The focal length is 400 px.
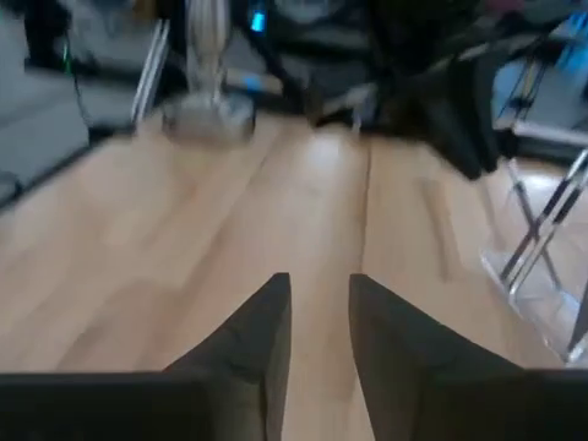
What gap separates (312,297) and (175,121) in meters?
0.318

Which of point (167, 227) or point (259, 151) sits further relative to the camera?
point (259, 151)

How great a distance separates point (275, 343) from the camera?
0.067 metres

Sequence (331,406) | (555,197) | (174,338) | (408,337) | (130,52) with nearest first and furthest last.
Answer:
(408,337)
(331,406)
(174,338)
(555,197)
(130,52)

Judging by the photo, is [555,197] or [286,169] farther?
[286,169]

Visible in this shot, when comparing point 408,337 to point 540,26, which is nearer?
point 408,337

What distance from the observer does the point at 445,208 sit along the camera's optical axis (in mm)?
460

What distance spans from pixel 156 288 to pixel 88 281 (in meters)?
0.053

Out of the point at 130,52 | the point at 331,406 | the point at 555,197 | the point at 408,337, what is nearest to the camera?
the point at 408,337

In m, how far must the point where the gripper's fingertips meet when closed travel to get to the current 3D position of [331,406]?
0.167

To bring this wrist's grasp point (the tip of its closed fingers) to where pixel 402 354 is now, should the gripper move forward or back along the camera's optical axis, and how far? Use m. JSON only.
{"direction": "back", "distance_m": 0.038}

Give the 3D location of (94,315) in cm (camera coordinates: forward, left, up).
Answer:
(28.1, 14.3, -6.8)

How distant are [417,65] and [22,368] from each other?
31.5cm

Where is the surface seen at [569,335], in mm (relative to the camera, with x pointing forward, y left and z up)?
(317, -219, -91)

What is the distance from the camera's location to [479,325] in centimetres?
31.6

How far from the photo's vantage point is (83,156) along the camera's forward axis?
0.468 meters

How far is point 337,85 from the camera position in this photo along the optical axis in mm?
244

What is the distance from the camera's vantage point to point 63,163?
17.66 inches

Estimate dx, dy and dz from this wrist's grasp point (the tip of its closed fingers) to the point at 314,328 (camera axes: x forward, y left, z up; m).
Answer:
(0.185, -0.007, -0.061)

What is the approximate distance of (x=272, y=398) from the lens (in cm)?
6.5

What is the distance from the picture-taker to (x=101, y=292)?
0.298 metres

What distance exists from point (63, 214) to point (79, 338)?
0.156m

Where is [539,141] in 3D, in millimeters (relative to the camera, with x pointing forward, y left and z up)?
(642, -395, 127)

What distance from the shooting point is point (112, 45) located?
2.279 feet

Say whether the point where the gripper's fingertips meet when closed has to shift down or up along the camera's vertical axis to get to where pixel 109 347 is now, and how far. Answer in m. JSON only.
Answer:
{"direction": "down", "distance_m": 0.066}

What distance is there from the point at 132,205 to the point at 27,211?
0.313 ft

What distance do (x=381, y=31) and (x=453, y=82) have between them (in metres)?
0.059
